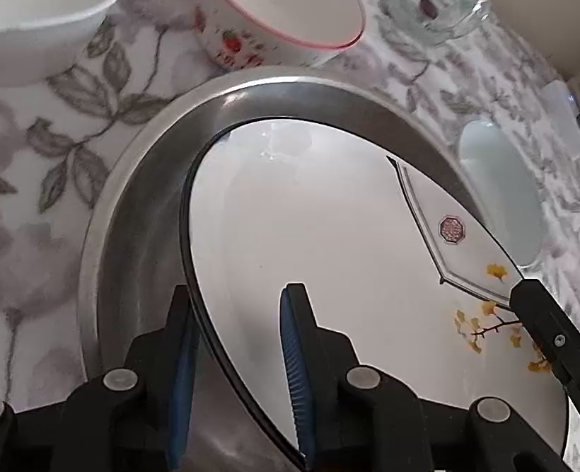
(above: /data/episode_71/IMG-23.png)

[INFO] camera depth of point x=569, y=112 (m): 0.509
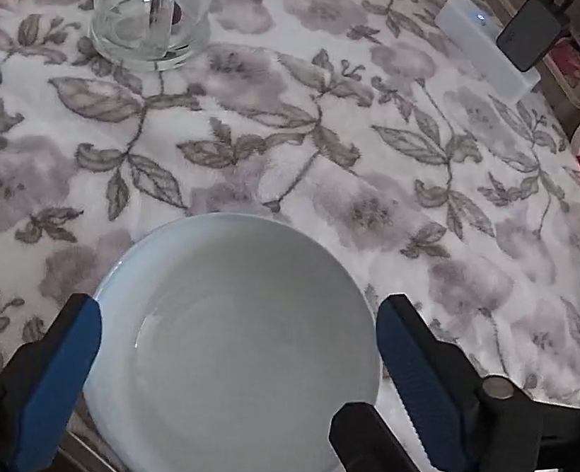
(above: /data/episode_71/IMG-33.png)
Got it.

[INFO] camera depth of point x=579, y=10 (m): 0.529
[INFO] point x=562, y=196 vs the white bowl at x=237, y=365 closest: white bowl at x=237, y=365
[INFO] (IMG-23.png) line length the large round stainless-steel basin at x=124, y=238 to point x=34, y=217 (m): 0.072
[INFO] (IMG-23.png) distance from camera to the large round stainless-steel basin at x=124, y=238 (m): 0.145
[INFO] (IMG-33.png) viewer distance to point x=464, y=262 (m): 0.261
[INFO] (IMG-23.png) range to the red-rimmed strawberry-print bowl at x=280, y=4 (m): 0.291
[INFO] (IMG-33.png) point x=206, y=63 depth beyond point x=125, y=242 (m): 0.059
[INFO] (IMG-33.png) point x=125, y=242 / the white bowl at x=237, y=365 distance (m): 0.084
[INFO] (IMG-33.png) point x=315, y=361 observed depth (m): 0.182
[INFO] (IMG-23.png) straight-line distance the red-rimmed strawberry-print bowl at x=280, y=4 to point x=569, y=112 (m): 0.464
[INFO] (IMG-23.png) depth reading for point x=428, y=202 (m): 0.205
